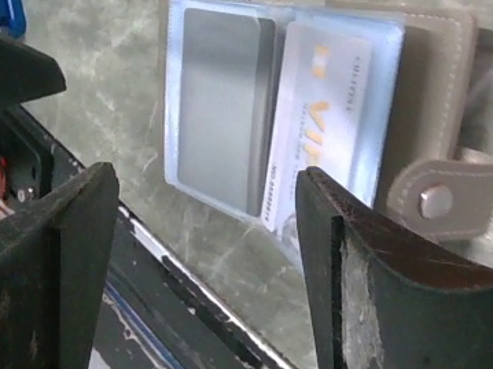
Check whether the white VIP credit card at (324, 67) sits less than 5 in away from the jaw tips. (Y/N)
Y
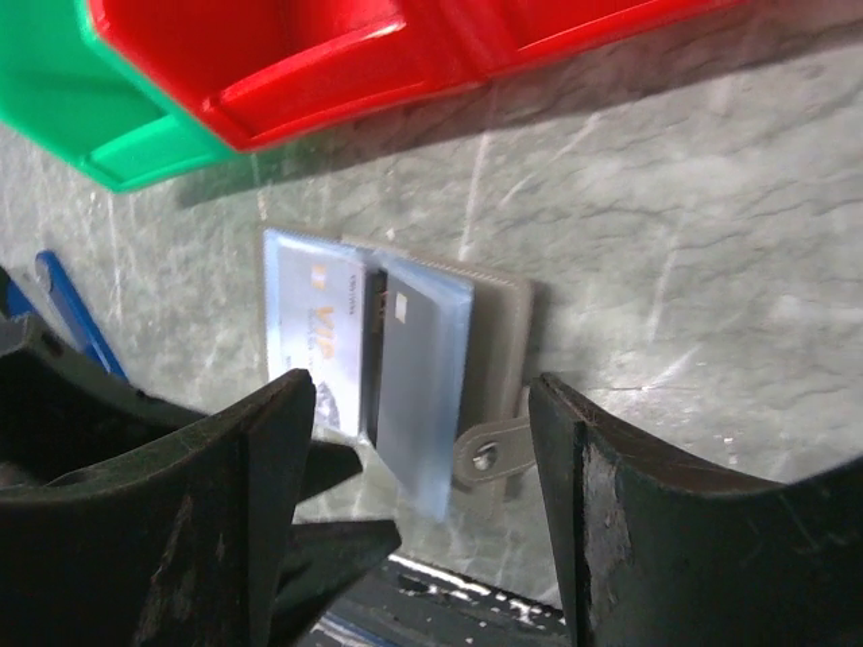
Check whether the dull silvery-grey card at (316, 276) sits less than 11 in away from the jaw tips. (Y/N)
Y
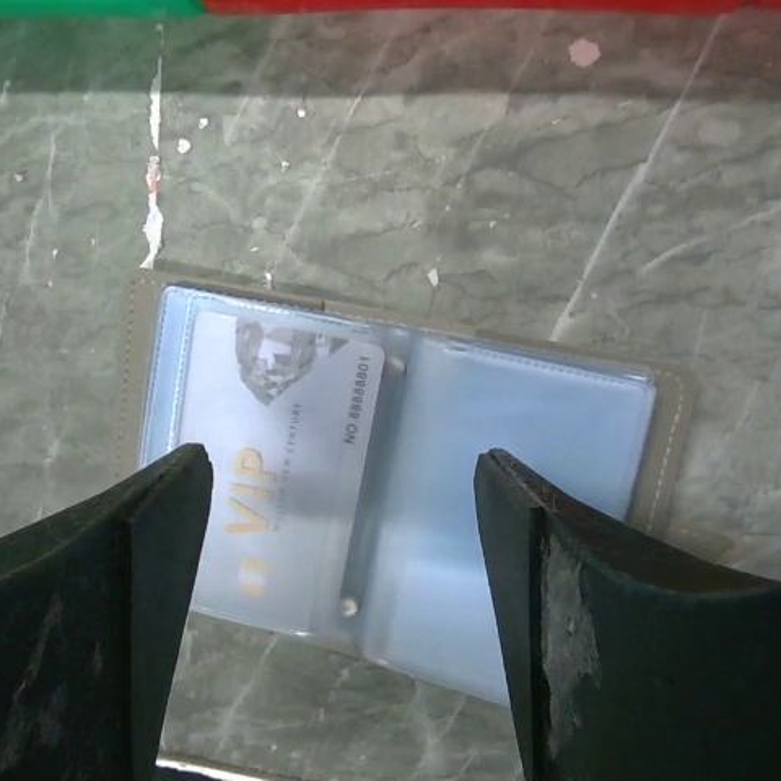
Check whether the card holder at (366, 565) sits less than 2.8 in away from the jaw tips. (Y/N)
Y
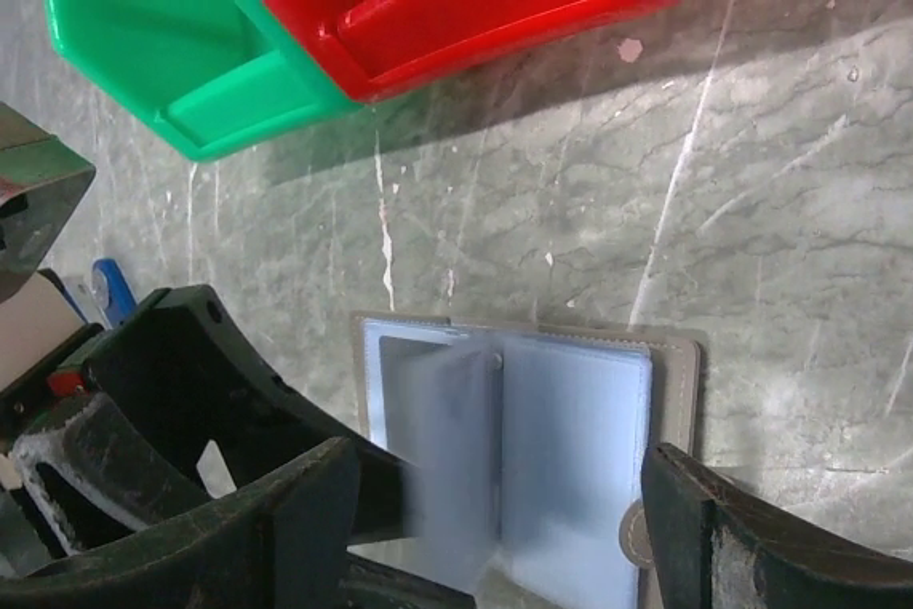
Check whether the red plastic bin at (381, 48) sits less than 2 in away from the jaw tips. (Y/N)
N
